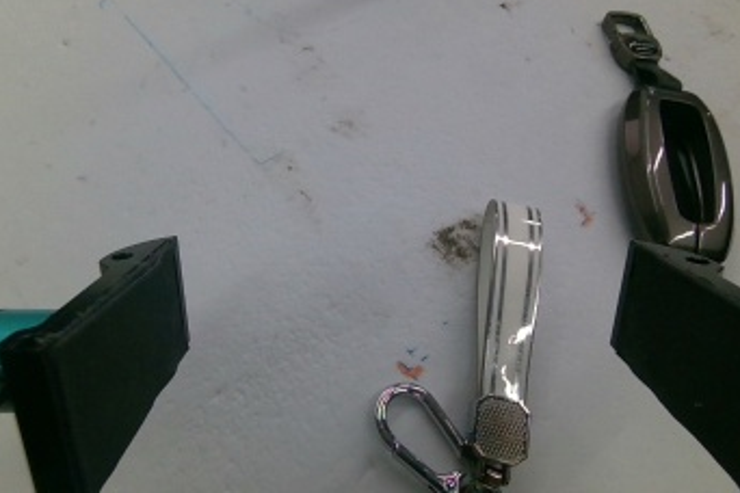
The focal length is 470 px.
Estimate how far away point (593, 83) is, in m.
0.231
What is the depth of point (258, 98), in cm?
21.7
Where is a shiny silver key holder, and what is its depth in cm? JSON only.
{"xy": [676, 174], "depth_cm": 18.9}
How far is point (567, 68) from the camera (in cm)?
23.6
